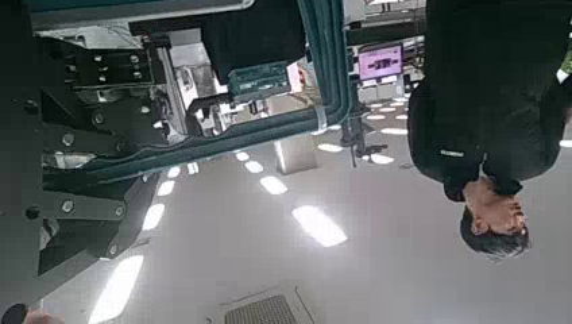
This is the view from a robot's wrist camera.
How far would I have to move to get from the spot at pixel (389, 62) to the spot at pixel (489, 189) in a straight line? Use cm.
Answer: 126.1 cm
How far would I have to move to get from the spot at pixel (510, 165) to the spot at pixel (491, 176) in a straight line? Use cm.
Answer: 9.5 cm
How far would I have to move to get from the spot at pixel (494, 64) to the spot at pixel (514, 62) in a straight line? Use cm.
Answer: 5.4 cm
